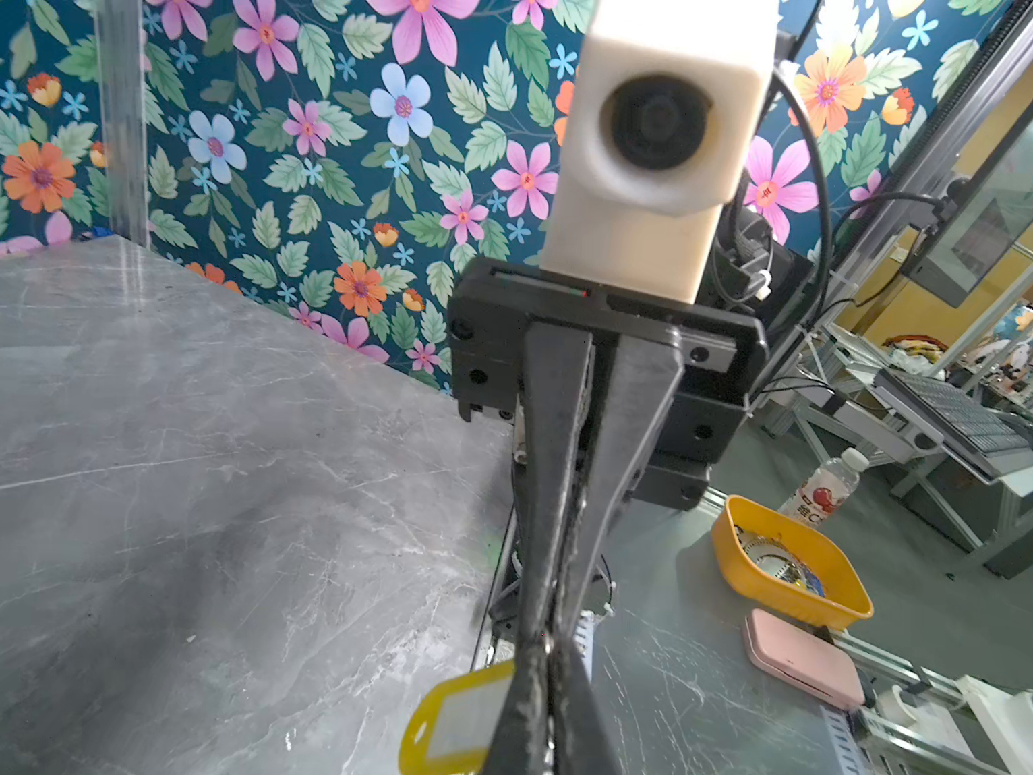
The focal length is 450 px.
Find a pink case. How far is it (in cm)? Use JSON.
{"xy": [787, 653], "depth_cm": 60.1}
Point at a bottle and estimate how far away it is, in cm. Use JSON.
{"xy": [823, 493], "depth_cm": 81.0}
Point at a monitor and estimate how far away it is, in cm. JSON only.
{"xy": [1030, 166], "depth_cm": 48.9}
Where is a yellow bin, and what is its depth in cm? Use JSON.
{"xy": [845, 605], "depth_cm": 72.0}
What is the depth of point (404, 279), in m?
0.74
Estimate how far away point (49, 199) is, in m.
0.62
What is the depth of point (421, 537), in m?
0.53
